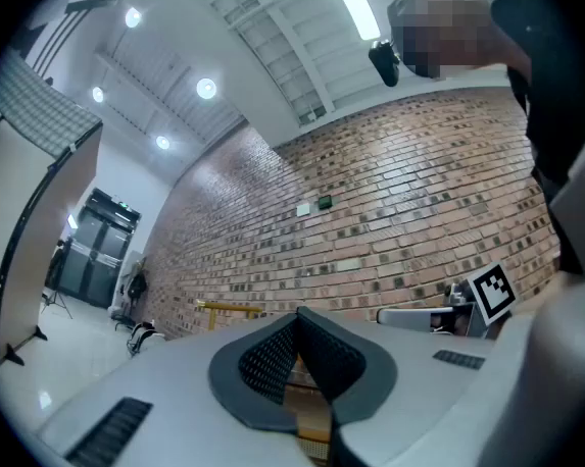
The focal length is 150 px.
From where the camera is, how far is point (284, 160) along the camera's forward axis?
4.750ft

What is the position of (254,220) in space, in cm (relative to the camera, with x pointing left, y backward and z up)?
(31.4, -125.6, 10.7)

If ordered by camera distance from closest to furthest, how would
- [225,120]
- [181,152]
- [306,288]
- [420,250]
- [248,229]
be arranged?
1. [420,250]
2. [306,288]
3. [248,229]
4. [225,120]
5. [181,152]

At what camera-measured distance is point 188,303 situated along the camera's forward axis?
50.35 inches

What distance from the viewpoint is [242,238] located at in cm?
124.3

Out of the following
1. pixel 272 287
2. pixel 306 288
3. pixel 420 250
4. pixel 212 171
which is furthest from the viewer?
pixel 212 171

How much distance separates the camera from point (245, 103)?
127.4cm

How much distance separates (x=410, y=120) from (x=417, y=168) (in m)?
0.594

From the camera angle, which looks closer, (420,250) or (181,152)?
(420,250)

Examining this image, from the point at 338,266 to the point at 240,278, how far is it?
0.700 m

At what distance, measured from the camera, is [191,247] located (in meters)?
1.722

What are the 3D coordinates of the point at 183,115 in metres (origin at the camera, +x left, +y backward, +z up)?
(3.385, -3.472, 3.644)

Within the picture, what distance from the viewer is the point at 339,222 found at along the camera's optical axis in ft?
2.795

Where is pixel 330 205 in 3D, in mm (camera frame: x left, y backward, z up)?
(-236, -935, 177)

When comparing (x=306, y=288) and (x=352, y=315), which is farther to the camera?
(x=306, y=288)

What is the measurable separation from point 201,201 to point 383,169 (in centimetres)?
242.4

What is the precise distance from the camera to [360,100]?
130.4 cm

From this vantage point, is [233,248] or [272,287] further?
[233,248]

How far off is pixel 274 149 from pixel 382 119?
3.919 ft

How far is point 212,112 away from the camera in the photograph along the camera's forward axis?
11.718 ft

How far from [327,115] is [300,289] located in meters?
1.800

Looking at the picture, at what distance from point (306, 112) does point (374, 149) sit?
3.991 feet

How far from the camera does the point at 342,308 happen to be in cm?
64.9
